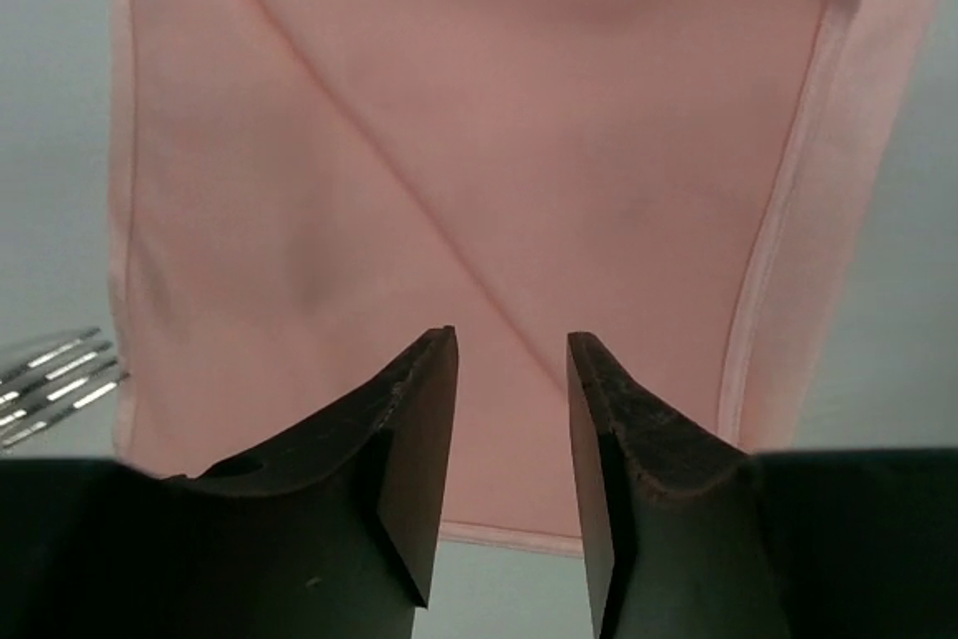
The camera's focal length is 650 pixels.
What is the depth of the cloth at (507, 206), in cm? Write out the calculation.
Physical span ≈ 25.5 cm
Endpoints: (112, 205), (864, 208)
Span in the image = √((864 − 112)² + (208 − 205)²) = 752 px
Depth = focal length × physical span / span in the image = 650 × 25.5 / 752 = 22.0 cm
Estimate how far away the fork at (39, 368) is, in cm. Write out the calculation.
Physical span ≈ 3.1 cm
Endpoints: (25, 342), (67, 418)
Span in the image = √((67 − 25)² + (418 − 342)²) = 87 px
Depth = focal length × physical span / span in the image = 650 × 3.1 / 87 = 23.2 cm
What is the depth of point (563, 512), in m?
0.257
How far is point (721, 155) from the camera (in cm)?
21.6
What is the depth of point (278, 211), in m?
0.217
